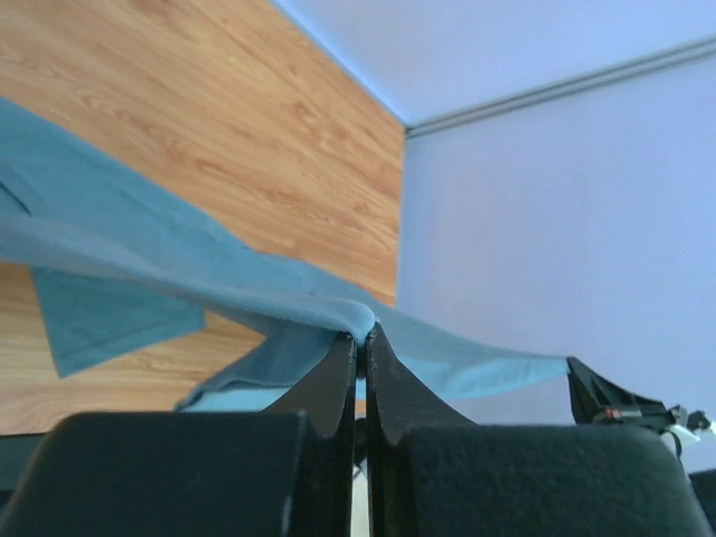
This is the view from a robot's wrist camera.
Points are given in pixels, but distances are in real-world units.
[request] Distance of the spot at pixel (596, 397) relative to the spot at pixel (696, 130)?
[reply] approx. 607 mm
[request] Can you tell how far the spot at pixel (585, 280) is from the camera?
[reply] approx. 864 mm
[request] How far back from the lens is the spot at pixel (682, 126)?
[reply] approx. 824 mm
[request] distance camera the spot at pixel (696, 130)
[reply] approx. 810 mm
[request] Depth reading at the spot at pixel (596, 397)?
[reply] approx. 533 mm
